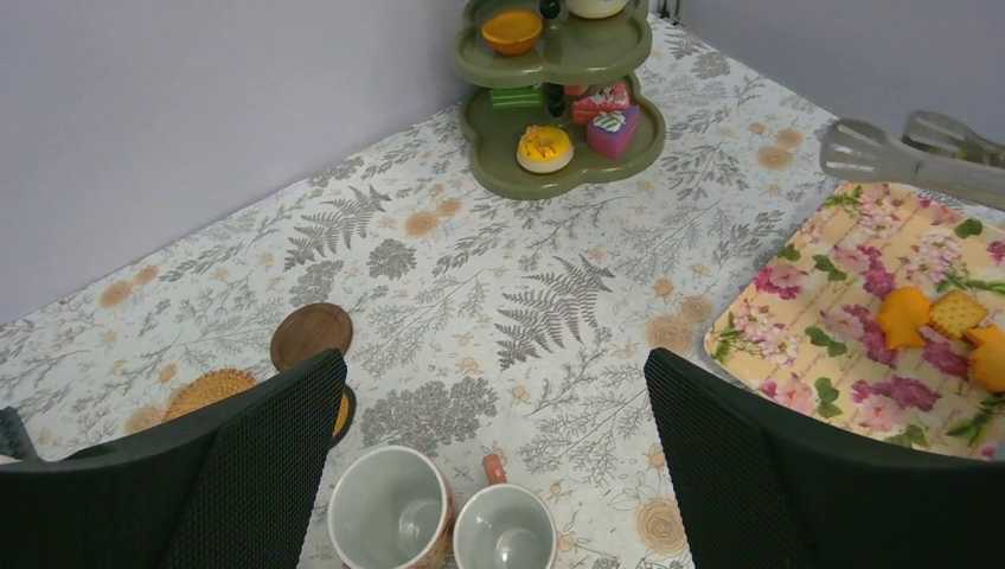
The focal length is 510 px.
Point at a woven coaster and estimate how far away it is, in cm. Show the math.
Position in the image: (221, 384)
Opposite edges: (168, 404), (247, 373)
Apparent span = √((247 − 168)² + (404 − 373)²) = 85 px
True span ≈ 8.6 cm
Depth = focal length × true span / apparent span = 510 × 8.6 / 85 = 51.6 cm
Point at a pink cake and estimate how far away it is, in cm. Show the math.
Position in the image: (612, 127)
Opposite edges: (599, 153), (621, 110)
Apparent span = √((621 − 599)² + (153 − 110)²) = 48 px
True span ≈ 5.8 cm
Depth = focal length × true span / apparent span = 510 × 5.8 / 48 = 61.6 cm
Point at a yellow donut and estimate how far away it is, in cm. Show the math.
Position in the image: (545, 142)
Opposite edges: (517, 149), (573, 149)
Apparent span = 573 − 517 = 56 px
True span ≈ 6.7 cm
Depth = focal length × true span / apparent span = 510 × 6.7 / 56 = 61.0 cm
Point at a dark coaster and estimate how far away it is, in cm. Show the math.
Position in the image: (315, 328)
Opposite edges: (271, 344), (351, 323)
Apparent span = √((351 − 271)² + (344 − 323)²) = 83 px
True span ≈ 8.9 cm
Depth = focal length × true span / apparent span = 510 × 8.9 / 83 = 54.7 cm
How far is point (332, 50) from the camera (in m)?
0.61
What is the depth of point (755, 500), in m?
0.09
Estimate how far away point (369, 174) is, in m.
0.68
